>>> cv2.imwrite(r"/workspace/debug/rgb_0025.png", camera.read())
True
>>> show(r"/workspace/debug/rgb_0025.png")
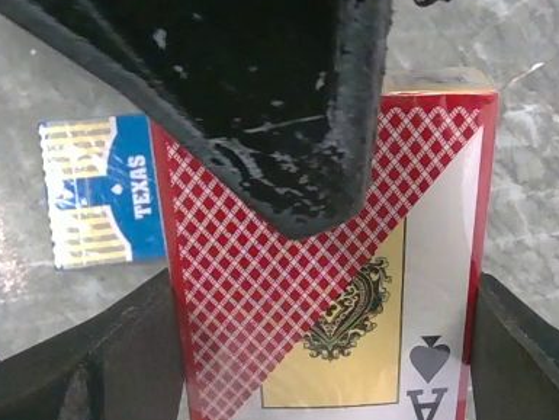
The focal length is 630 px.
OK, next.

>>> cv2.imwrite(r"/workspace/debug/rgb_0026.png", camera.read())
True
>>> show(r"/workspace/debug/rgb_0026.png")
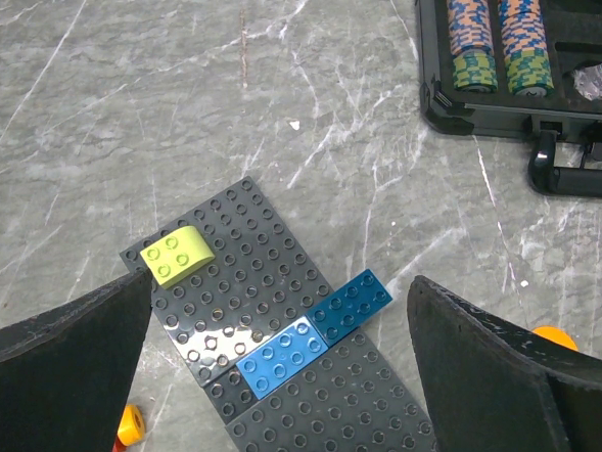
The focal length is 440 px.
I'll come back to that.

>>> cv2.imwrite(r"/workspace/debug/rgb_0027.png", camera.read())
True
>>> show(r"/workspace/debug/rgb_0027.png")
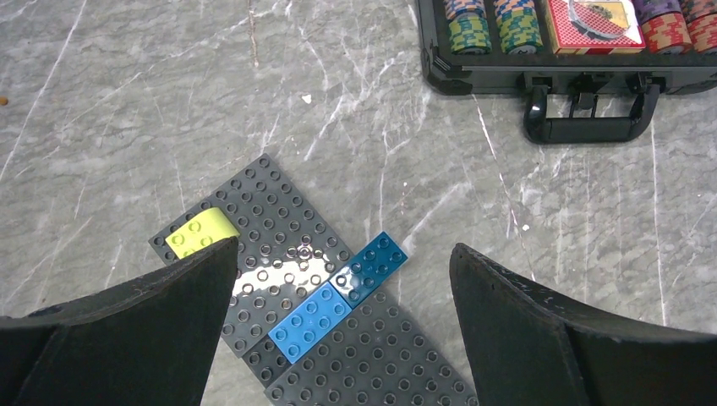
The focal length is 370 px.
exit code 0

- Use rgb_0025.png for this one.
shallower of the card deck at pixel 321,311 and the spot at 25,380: the spot at 25,380
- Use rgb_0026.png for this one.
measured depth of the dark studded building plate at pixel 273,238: 14.7 inches
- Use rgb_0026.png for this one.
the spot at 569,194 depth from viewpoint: 16.5 inches
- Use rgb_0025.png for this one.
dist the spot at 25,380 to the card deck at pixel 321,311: 2.4 inches
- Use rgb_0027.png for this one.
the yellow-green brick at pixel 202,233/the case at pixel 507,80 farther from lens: the case
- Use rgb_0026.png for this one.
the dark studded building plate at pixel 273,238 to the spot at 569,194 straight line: 11.3 inches
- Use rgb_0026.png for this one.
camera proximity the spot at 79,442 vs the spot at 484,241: the spot at 79,442
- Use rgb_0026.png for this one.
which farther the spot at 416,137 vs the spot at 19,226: the spot at 416,137
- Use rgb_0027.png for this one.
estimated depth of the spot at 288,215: 12.9 inches
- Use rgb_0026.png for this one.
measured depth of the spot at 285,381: 13.1 inches
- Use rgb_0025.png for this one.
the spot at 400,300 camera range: 5.1 inches
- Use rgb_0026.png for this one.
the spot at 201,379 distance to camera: 13.1 inches
